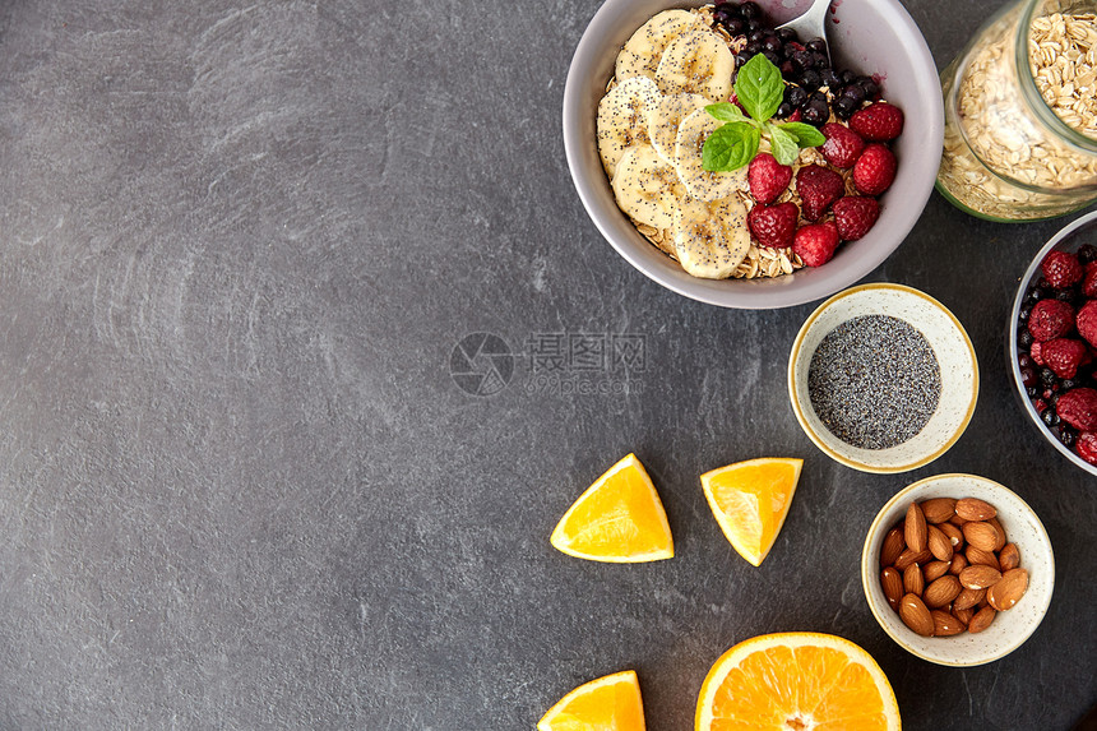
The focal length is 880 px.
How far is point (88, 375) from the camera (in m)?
0.37
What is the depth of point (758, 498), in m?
0.34
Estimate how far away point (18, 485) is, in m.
0.37
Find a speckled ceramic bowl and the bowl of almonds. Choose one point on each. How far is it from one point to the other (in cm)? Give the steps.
Speckled ceramic bowl: pixel (1007, 620), depth ≈ 33.1 cm
Bowl of almonds: pixel (958, 569), depth ≈ 33.6 cm
Gap across the image ≈ 2.4 cm
Depth gap = 33.6 - 33.1 = 0.5 cm
Total distance = √(gap across the image² + depth gap²) = √(2.4² + 0.5²) = 2.5 cm
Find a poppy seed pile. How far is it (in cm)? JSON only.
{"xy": [874, 382], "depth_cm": 34.1}
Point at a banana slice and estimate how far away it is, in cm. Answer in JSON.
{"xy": [625, 119], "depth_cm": 31.7}
